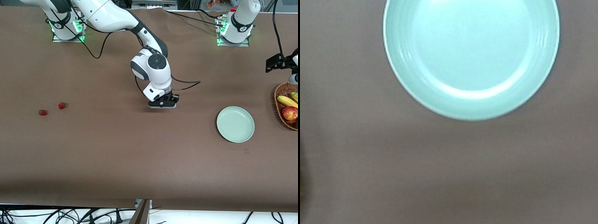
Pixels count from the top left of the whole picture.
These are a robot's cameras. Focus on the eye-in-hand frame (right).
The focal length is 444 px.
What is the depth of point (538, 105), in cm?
54.6
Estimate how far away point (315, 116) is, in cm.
54.3
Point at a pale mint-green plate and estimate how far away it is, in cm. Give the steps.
Pixel: (471, 26)
Opposite edges: (383, 29), (559, 29)
Size in the image = 559 − 383 = 176 px
Real size ≈ 19.8 cm
Depth = focal length × real size / size in the image = 444 × 19.8 / 176 = 50.0 cm
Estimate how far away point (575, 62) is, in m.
0.53
